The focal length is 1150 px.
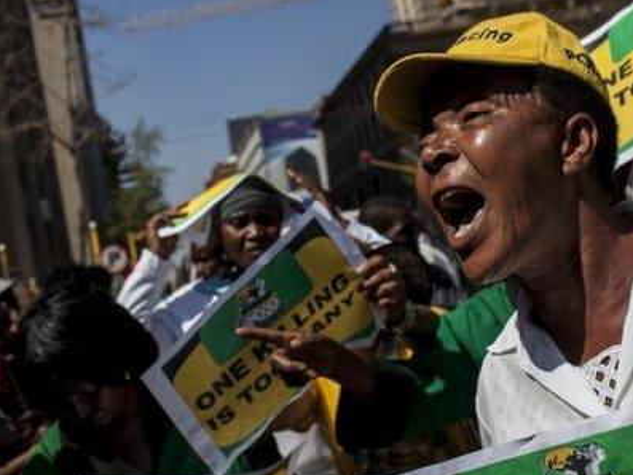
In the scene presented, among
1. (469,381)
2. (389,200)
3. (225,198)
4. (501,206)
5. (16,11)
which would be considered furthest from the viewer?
(16,11)

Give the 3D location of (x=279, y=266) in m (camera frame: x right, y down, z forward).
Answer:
(-0.09, 0.08, 2.95)

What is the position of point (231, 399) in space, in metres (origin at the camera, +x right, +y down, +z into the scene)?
(-0.21, 0.40, 2.82)

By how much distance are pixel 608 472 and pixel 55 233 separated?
49909 millimetres

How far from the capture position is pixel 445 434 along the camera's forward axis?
3296 millimetres

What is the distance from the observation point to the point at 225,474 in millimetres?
2829

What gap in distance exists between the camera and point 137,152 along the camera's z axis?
166 ft

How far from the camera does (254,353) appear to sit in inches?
113

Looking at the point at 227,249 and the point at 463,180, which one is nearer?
the point at 463,180

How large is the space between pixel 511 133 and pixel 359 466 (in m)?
1.66

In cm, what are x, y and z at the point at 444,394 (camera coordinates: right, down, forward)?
(30, 37, 271)

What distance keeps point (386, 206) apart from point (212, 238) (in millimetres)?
1823

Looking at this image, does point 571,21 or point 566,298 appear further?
point 571,21

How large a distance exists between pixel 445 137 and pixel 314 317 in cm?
116

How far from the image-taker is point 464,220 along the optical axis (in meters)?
1.89

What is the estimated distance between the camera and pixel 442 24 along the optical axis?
61.1 meters

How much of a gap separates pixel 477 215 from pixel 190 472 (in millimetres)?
1349

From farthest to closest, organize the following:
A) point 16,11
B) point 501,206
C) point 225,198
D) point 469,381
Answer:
point 16,11 > point 225,198 > point 469,381 > point 501,206

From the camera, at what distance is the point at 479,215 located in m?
1.82

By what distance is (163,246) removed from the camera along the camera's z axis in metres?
4.85

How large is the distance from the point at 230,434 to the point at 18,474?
94 cm

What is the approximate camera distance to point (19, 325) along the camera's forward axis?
10.2 ft

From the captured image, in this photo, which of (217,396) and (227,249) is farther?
(227,249)
